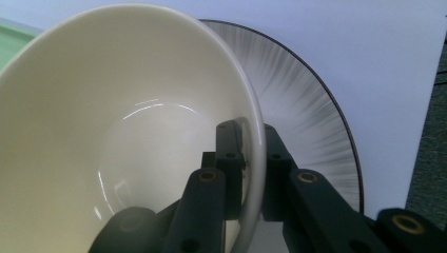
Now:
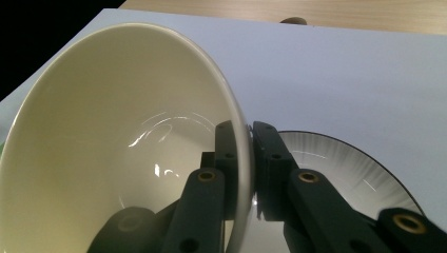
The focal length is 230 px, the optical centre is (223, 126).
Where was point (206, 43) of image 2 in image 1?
out of view
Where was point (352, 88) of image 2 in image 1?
out of view
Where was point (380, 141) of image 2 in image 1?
[299, 26]
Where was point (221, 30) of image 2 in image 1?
out of view
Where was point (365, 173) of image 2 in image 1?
[273, 69]
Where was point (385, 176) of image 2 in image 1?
[298, 69]
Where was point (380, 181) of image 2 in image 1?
[292, 78]
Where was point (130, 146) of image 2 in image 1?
moved
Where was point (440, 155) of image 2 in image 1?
[369, 35]
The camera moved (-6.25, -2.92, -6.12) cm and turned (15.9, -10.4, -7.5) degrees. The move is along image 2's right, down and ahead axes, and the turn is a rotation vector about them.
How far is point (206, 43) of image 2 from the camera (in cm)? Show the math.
In image 1: out of view, so can't triangulate
Depth by eye: about 38.1 cm
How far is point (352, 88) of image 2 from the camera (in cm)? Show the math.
In image 1: out of view, so can't triangulate
Depth by eye: about 24.9 cm
